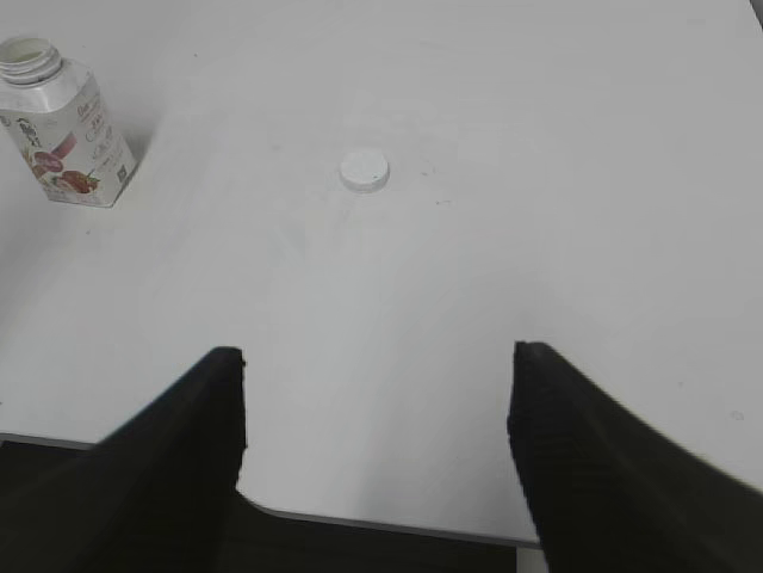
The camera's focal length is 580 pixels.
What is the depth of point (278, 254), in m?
0.432
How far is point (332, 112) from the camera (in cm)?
52.3
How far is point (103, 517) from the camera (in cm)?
6.6
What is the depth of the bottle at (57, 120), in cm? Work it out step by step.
Actual size ≈ 12.9 cm
Edge pixels: (17, 37), (99, 206)
Apparent size = sqrt((99 - 17)^2 + (206 - 37)^2) = 188 px
Depth = focal length * actual size / apparent size = 580 * 12.9 / 188 = 39.8 cm
